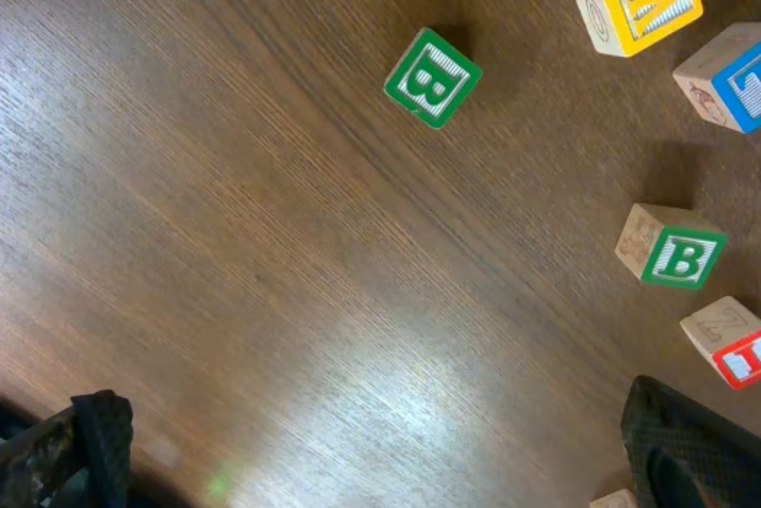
Input: Left or right of the gripper: the wooden block at 737,343?
Output: right
Input: What's the remaining forward stroke to the wooden block at 737,343? In centimeters, please. No need to be exact.
Output: about 12 centimeters
